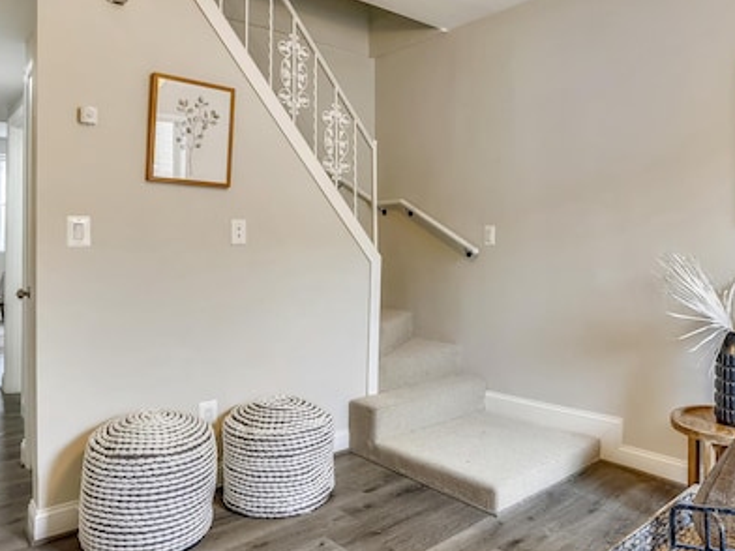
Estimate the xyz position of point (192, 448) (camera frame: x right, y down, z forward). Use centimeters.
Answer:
(-67, 68, 238)

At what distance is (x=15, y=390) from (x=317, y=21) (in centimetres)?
355

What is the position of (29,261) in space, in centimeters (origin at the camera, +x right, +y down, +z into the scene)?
(-153, -7, 281)

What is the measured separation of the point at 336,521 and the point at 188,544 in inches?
23.2

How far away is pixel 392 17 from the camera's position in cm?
414

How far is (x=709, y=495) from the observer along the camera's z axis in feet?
4.23

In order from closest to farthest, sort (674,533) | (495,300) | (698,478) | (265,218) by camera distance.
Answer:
(674,533) → (698,478) → (265,218) → (495,300)

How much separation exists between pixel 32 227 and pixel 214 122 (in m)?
0.86

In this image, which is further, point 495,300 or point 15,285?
point 15,285

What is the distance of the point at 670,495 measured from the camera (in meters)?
2.63

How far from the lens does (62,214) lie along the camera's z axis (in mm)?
2414

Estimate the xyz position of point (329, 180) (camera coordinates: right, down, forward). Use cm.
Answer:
(-20, -52, 316)

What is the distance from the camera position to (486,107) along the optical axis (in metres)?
3.56

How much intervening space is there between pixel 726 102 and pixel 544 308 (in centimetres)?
143

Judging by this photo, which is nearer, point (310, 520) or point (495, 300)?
point (310, 520)

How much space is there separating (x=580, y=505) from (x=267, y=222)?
6.62ft

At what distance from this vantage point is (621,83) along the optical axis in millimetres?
2860

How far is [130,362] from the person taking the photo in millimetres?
2612

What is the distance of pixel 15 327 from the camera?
448 centimetres

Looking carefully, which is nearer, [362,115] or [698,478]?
[698,478]

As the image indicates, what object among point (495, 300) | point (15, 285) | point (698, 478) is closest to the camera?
point (698, 478)

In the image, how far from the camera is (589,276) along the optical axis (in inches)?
120

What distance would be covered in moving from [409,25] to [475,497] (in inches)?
123
